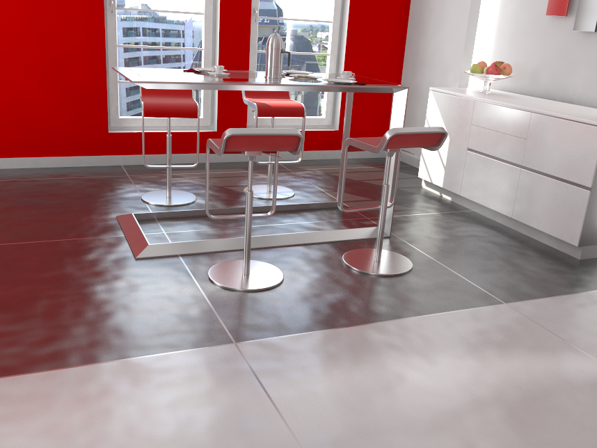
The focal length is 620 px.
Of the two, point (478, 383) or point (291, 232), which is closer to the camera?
point (478, 383)

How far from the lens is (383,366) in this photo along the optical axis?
2590 millimetres

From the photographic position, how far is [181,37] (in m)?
5.60

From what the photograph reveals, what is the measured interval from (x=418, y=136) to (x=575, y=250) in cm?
151

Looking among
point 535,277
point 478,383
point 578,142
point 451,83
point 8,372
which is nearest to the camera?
point 8,372

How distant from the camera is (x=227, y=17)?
220 inches

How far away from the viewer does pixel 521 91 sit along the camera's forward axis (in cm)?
525

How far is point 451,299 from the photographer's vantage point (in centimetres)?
329

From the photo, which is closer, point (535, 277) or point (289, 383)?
point (289, 383)

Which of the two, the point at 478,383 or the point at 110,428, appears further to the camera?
the point at 478,383

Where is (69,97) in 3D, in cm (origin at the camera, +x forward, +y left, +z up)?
(527, 196, 108)

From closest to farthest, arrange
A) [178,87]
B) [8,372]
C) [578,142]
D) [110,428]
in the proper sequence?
[110,428]
[8,372]
[178,87]
[578,142]

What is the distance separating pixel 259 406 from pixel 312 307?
0.89 m

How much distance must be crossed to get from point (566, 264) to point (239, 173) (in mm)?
2884

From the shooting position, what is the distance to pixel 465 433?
220 centimetres

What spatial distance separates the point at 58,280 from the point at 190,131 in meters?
2.85

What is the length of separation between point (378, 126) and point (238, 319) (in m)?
4.12

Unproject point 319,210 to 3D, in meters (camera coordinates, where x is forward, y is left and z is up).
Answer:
(4.68, -0.15, 0.10)

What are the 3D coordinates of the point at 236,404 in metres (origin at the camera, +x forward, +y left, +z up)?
(2.27, 0.23, -0.67)

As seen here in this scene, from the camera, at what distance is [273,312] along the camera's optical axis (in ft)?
9.83

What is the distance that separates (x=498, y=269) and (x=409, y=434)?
184 cm

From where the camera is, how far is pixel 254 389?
237 cm

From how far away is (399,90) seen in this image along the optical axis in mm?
3908
